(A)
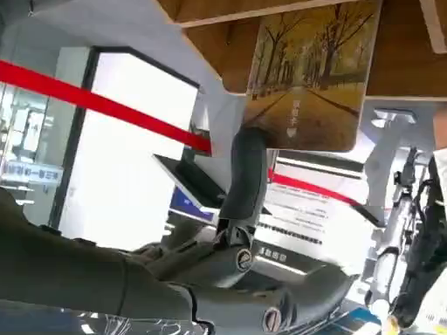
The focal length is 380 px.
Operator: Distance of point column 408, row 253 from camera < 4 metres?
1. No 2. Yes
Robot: 2. Yes
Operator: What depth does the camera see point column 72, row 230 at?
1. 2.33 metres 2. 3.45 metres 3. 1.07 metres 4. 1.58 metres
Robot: 2. 3.45 metres
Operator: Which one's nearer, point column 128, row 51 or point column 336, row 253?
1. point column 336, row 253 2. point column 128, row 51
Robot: 2. point column 128, row 51
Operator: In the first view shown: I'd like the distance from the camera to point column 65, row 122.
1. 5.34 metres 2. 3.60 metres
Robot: 2. 3.60 metres
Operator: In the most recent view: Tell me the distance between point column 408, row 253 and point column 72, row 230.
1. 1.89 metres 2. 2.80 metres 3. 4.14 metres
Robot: 2. 2.80 metres
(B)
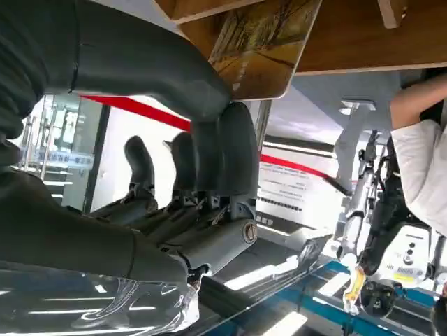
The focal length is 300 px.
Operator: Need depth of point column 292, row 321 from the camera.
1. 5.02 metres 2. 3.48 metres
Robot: 2. 3.48 metres
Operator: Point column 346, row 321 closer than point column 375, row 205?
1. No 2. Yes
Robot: 1. No
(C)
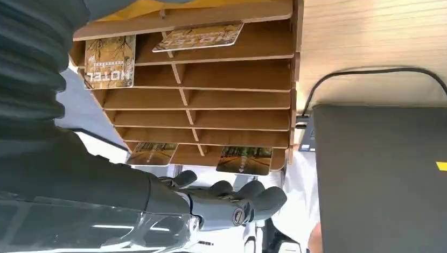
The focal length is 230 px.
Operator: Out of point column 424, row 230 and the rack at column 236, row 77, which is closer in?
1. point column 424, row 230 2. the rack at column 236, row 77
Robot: 2. the rack at column 236, row 77
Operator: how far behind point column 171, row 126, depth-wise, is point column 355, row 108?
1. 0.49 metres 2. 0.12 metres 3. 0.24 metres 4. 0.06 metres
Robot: 2. 0.12 metres
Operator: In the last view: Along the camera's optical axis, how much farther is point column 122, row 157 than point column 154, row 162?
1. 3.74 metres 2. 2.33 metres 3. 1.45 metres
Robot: 1. 3.74 metres
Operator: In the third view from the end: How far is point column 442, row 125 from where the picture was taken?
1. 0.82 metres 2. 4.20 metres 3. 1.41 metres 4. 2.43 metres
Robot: 1. 0.82 metres
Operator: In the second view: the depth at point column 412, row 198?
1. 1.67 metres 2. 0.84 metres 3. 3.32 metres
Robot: 2. 0.84 metres
